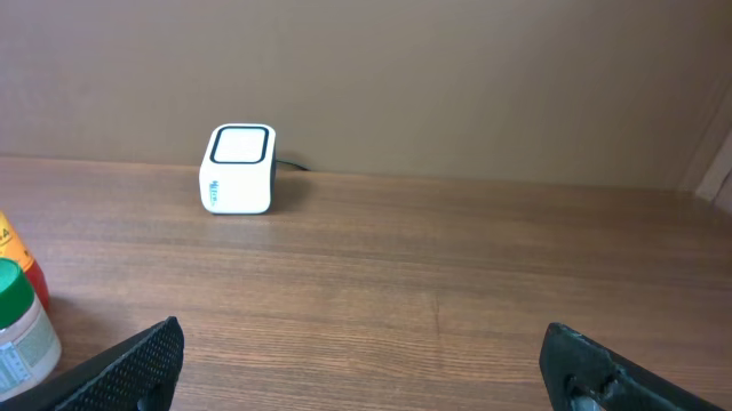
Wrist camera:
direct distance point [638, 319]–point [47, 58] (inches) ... 33.3
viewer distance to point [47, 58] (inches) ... 22.1
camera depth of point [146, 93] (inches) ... 23.0
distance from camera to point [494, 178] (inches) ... 25.0
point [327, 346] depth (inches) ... 12.1
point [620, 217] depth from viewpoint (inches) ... 21.1
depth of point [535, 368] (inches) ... 11.8
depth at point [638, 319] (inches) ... 13.9
